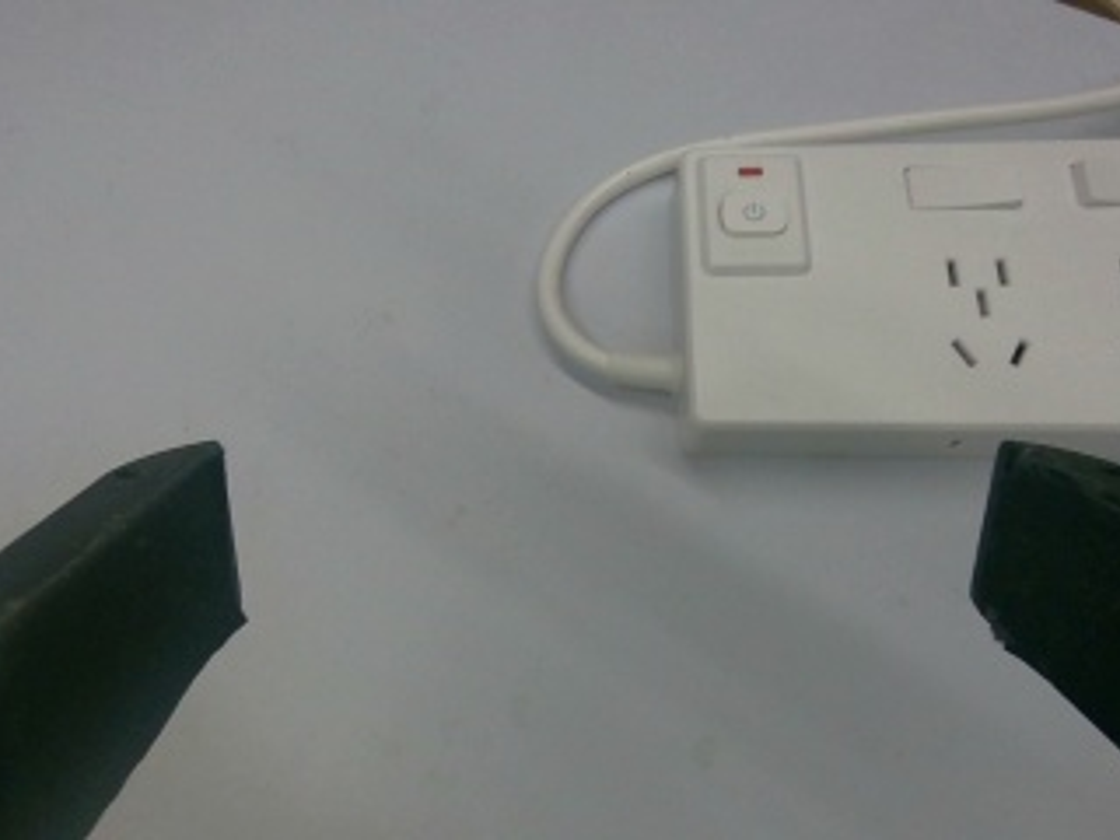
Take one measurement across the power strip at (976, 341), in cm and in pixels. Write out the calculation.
Actual size ≈ 8.8 cm
Edges: (976, 145), (976, 453)
Size in the image = 453 - 145 = 308 px
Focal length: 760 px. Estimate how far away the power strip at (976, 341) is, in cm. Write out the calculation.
Depth = focal length · actual size / size in the image = 760 · 8.8 / 308 = 21.7 cm
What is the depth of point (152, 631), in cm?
7.4
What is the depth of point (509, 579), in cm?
21.2
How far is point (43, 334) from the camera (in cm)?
25.1
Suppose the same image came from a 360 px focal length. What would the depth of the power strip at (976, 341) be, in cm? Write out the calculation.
Depth = focal length · actual size / size in the image = 360 · 8.8 / 308 = 10.3 cm
